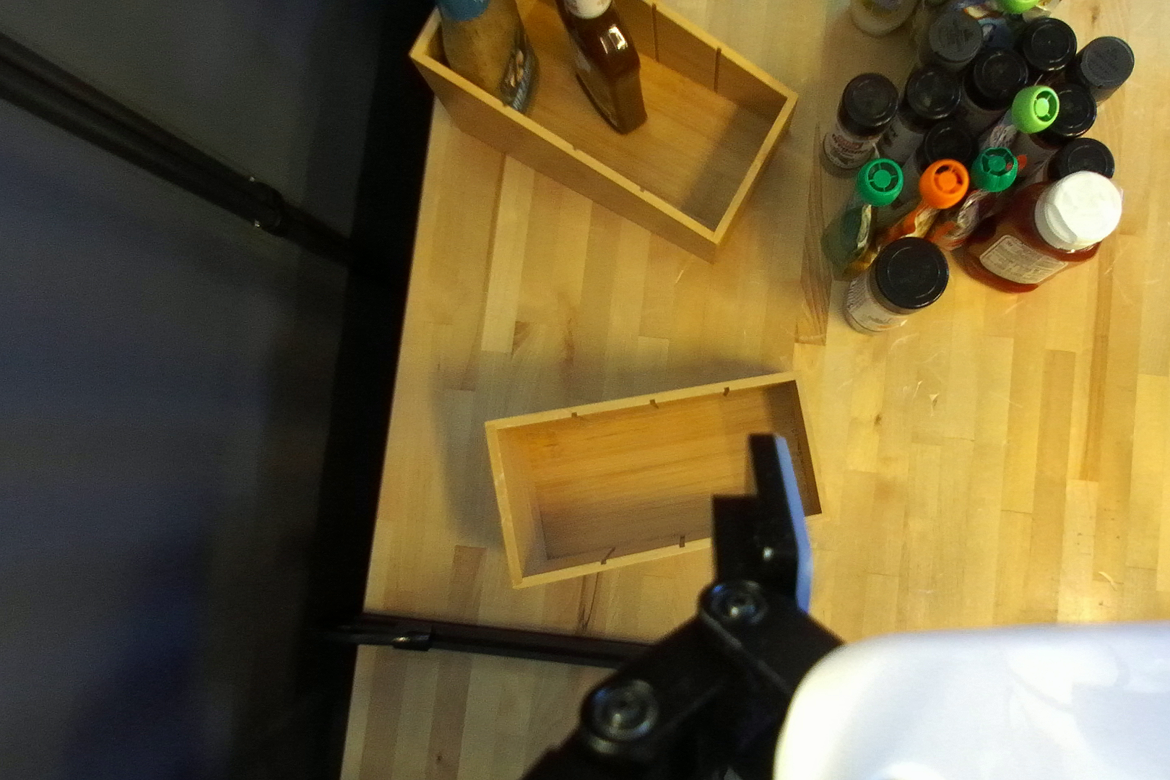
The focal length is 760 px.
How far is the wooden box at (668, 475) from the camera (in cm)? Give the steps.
Actual size ≈ 26.2 cm
Edge pixels: (498, 505), (809, 452)
Size in the image = √((809 − 498)² + (505 − 452)²) = 315 px
Depth = focal length × actual size ÷ size in the image = 760 × 26.2 ÷ 315 = 63.2 cm
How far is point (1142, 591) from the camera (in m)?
0.67
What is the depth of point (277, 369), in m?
0.76
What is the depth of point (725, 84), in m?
0.67
